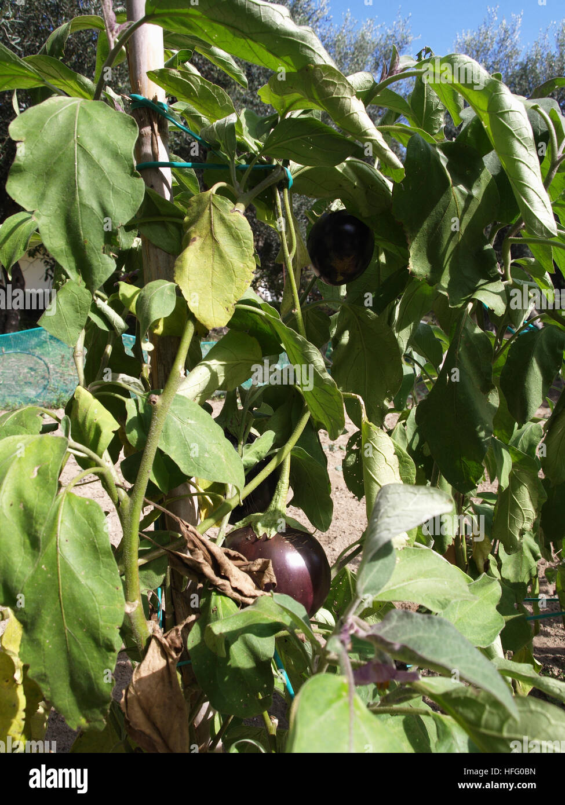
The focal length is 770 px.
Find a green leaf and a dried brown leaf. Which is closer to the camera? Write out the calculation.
Green leaf: at (73, 611), depth ~ 55.8 cm
Dried brown leaf: at (157, 699), depth ~ 61.6 cm
Compare the depths: 55.8 < 61.6
Closer: green leaf
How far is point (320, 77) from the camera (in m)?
0.615
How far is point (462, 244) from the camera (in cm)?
72.5
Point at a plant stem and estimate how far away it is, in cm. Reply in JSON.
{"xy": [141, 488], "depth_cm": 60.0}
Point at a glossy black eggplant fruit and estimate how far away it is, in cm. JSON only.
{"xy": [290, 563], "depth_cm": 70.1}
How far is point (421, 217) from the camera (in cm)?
71.0
